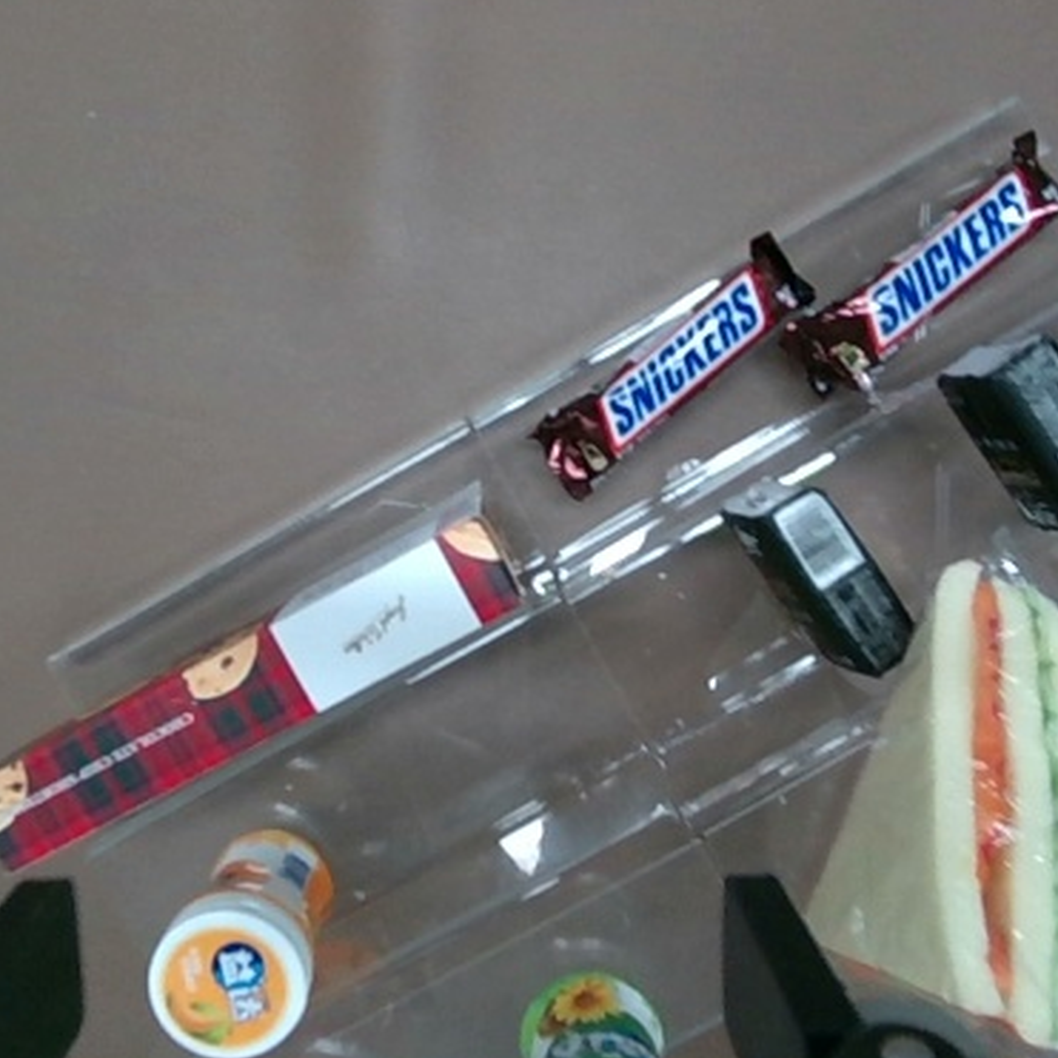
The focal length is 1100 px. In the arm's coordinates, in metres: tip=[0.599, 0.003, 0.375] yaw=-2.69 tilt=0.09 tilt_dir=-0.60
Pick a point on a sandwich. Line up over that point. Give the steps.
Sandwich: at (959, 885)
Spot straight below the gripper: (490, 608)
Gap right in the image ~ 0.133 m
Gap up in the image ~ -0.062 m
Image right, in the arm's axes = (cos(yaw), sin(yaw)) = (cos(-2.69), sin(-2.69)) = (-0.900, -0.436)
Image up, in the arm's axes = (-sin(yaw), cos(yaw)) = (0.436, -0.900)
Move = gap right * image right + gap up * image up = 0.133 * (-0.900, -0.436) + (-0.062) * (0.436, -0.900) = (-0.147, -0.002) m
Target = tip + move = (0.599, 0.003) + (-0.147, -0.002) = (0.452, 0.001) m
Length of the move = sqrt((-0.147)**2 + (-0.002)**2) = 0.147 m
Lined up before moving (within 0.02 m)? 0.147 >= 0.02, so no
